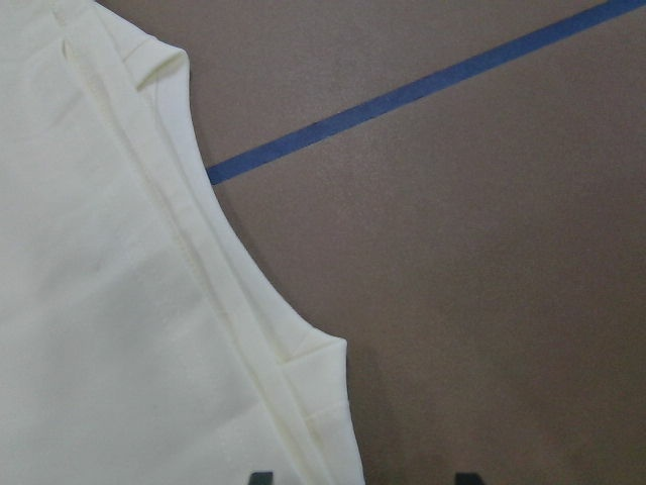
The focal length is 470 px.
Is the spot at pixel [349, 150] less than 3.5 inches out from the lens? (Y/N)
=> N.
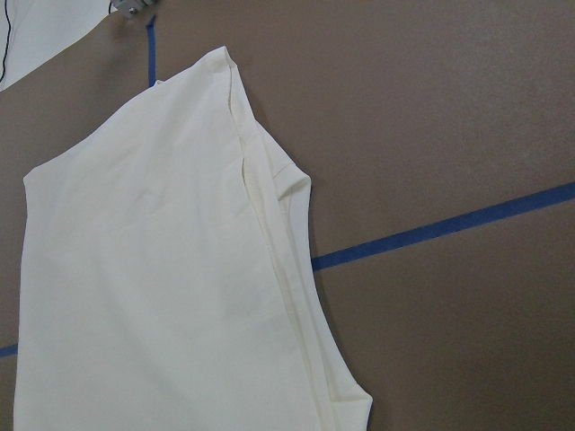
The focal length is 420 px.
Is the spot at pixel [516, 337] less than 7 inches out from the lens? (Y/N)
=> N.
